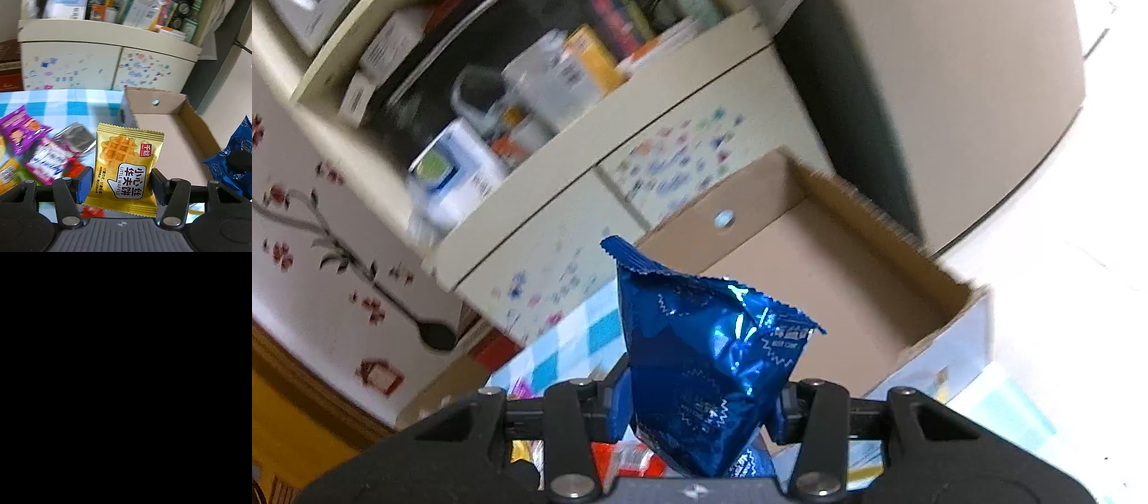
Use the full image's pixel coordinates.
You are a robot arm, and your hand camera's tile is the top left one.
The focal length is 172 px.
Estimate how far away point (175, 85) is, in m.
0.56
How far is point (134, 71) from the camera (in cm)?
47.8
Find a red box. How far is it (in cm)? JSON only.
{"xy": [1, 66], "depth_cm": 48.4}
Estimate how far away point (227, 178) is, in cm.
15.9
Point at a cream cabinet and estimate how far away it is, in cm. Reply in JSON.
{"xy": [104, 66], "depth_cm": 44.2}
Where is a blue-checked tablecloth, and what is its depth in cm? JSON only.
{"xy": [58, 105], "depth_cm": 41.0}
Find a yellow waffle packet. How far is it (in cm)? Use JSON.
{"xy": [125, 169], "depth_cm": 14.0}
